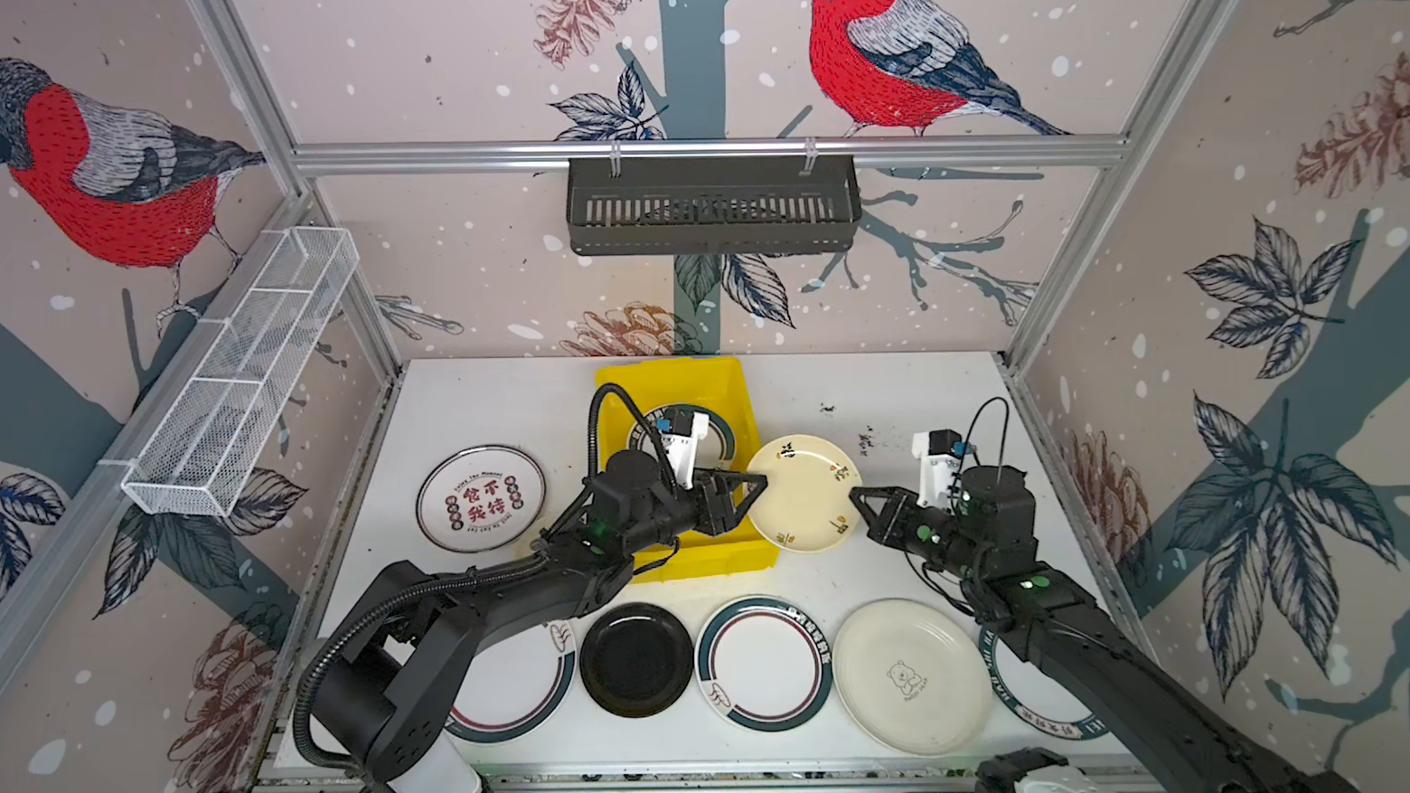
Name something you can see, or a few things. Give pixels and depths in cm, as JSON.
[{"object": "large cream plate", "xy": [913, 673], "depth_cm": 86.3}, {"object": "black hanging wire basket", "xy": [645, 204], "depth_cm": 97.6}, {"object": "white plate green rim", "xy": [763, 663], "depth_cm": 86.5}, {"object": "black round plate", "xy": [636, 659], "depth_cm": 86.5}]
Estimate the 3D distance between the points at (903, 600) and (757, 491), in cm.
29.9
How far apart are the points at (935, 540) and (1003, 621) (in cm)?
12.0
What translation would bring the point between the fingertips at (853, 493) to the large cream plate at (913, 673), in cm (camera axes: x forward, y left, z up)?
3.1, -8.7, -24.0
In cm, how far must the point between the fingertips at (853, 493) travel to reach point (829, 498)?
3.1
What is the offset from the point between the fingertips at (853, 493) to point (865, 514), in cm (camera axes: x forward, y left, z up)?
-3.7, -0.4, -2.2
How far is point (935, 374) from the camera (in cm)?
122.4
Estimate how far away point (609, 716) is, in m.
0.82
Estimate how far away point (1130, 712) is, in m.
0.49
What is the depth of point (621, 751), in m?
0.81
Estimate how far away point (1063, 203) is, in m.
1.05
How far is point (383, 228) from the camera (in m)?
1.09
